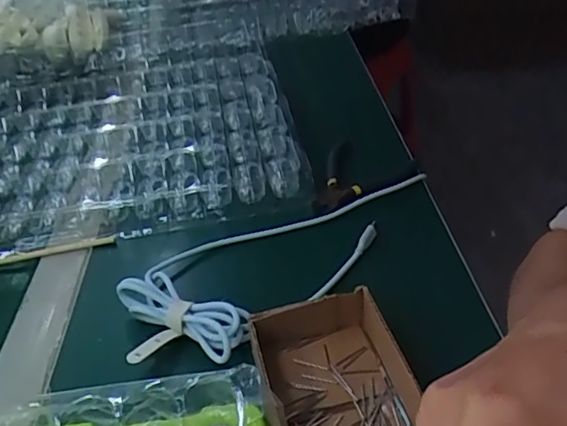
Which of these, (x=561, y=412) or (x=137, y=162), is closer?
(x=561, y=412)

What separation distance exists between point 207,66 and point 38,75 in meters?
0.211

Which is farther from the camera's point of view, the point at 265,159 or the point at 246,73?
the point at 246,73

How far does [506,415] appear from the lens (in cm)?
16.1

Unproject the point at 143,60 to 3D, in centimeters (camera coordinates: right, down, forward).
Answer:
(-18.5, -20.2, 74.8)

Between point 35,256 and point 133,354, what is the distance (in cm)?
16.9

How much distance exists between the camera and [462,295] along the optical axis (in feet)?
1.469

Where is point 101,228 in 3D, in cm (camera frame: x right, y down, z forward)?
(-15.8, 1.4, 49.1)

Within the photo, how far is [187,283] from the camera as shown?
1.469 ft

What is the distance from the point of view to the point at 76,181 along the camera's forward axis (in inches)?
21.77

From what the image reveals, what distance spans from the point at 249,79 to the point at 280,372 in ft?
1.529

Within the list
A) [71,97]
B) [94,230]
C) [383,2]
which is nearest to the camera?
[94,230]

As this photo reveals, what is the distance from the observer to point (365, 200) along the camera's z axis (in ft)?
1.635

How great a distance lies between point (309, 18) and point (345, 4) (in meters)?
0.082

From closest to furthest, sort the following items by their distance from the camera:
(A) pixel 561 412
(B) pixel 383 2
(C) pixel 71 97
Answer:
(A) pixel 561 412 → (C) pixel 71 97 → (B) pixel 383 2

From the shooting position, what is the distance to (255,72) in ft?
2.449

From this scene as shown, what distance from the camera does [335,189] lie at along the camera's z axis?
514mm

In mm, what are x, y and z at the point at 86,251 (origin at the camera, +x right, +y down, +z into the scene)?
(-165, 32, 473)

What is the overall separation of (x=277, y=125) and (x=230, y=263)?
21.5 cm

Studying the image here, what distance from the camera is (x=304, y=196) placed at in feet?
1.657

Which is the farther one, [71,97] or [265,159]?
[71,97]

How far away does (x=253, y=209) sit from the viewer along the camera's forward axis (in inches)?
19.51

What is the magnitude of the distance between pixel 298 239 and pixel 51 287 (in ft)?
0.657
